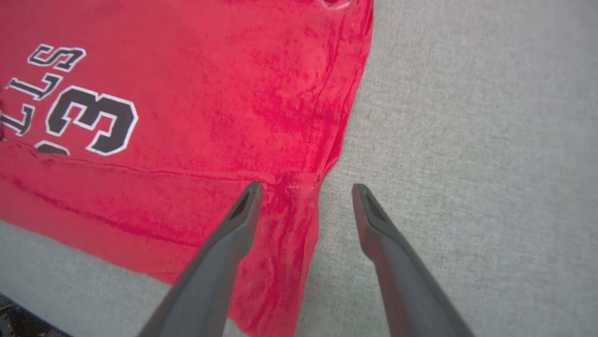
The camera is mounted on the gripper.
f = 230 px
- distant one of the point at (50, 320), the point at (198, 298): point at (50, 320)
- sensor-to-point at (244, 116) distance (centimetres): 16.0
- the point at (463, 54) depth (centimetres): 16.2
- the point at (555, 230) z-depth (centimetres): 12.9
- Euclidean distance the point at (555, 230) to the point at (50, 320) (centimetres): 34.1
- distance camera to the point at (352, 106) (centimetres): 15.5
